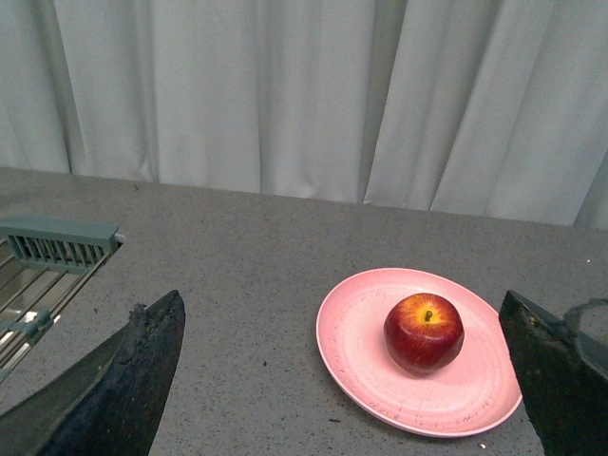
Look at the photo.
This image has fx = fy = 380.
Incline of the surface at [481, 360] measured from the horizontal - 7 degrees
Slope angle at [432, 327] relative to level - 12 degrees
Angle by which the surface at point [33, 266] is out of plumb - 89 degrees
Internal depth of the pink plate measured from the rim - 2.2 centimeters
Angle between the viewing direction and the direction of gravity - 57 degrees
